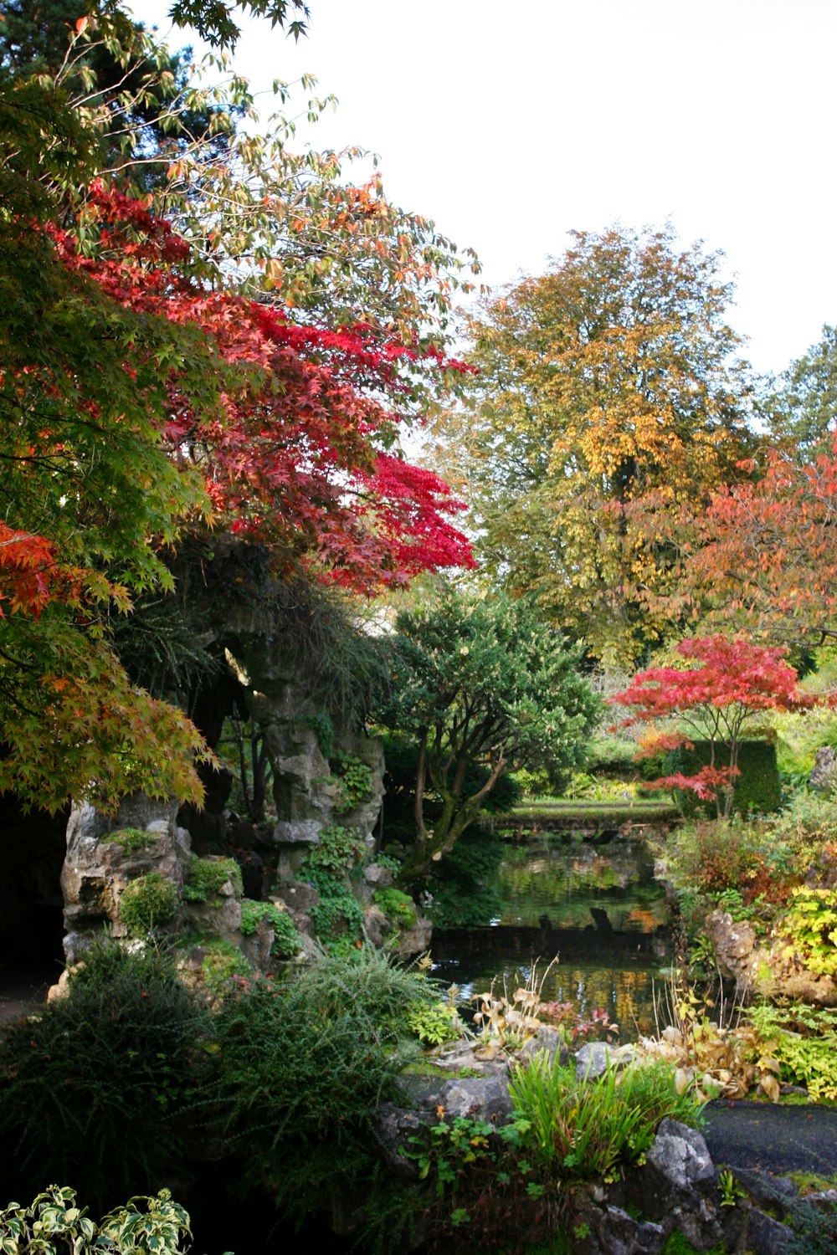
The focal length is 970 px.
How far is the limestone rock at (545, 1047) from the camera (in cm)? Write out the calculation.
Edge pixels: (516, 1055), (569, 1055)
Actual size ~ 32.1 cm
Size in pixels = 569 - 516 = 53 px
Depth = focal length * actual size / size in pixels = 970 * 32.1 / 53 = 587.5 cm
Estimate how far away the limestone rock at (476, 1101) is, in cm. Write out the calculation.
Edge pixels: (438, 1104), (511, 1097)
Actual size ~ 39.8 cm
Size in pixels = sqrt((511 - 438)**2 + (1104 - 1097)**2) = 73 px
Depth = focal length * actual size / size in pixels = 970 * 39.8 / 73 = 528.8 cm
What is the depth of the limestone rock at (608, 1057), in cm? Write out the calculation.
Edge pixels: (575, 1061), (634, 1057)
Actual size ~ 34.2 cm
Size in pixels = sqrt((634 - 575)**2 + (1061 - 1057)**2) = 59 px
Depth = focal length * actual size / size in pixels = 970 * 34.2 / 59 = 562.3 cm
